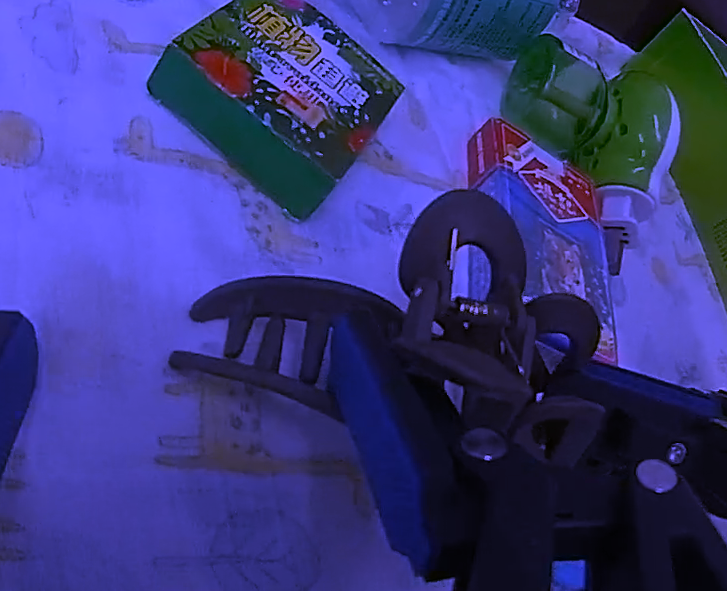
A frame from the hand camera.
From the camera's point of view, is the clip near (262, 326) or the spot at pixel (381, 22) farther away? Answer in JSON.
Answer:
{"answer": "spot at pixel (381, 22)"}
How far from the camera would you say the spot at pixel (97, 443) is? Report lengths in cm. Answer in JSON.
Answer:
{"answer_cm": 11.2}
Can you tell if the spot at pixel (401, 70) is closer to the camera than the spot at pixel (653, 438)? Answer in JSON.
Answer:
{"answer": false}
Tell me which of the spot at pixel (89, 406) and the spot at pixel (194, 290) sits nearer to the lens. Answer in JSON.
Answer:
{"answer": "spot at pixel (89, 406)"}
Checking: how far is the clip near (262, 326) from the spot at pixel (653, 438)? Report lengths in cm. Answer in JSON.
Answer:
{"answer_cm": 9.6}
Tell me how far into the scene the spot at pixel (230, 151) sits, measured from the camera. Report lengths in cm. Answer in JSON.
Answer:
{"answer_cm": 15.6}
